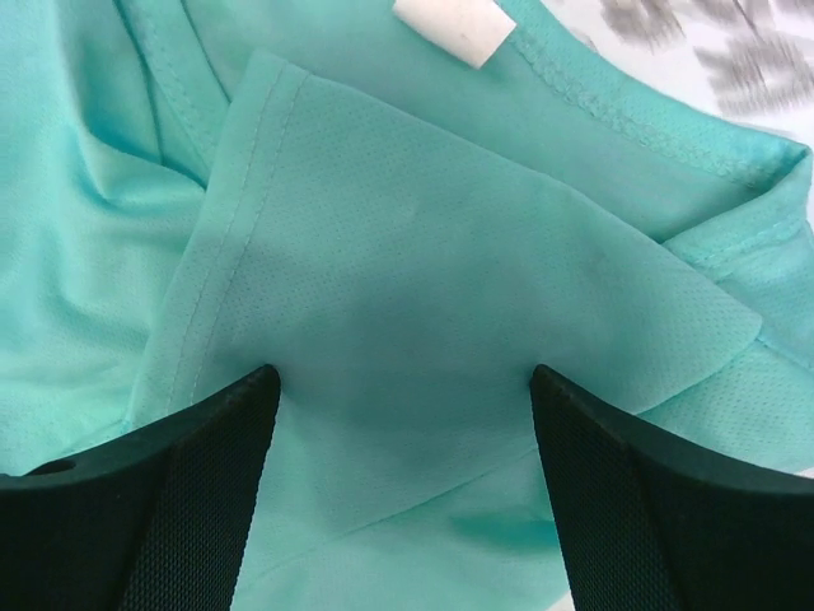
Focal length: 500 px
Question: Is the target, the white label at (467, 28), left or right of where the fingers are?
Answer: right

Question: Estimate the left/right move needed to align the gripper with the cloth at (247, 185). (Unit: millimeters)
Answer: 41 mm left

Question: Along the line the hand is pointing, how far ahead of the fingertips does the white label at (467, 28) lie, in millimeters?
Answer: ~50 mm

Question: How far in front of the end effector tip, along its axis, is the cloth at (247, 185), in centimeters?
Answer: ~2.8 cm

